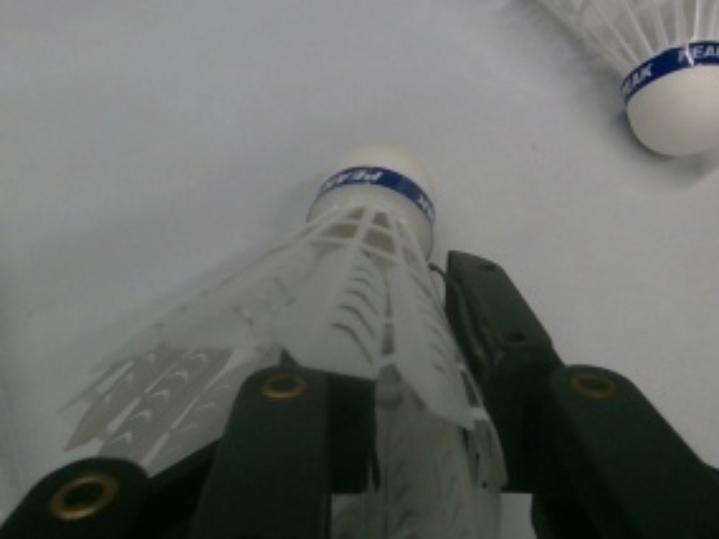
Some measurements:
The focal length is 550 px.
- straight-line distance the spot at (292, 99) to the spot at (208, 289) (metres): 0.070
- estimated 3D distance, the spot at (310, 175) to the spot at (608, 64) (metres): 0.092
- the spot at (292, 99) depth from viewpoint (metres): 0.156
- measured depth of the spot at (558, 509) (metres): 0.066
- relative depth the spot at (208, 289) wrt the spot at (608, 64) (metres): -0.047
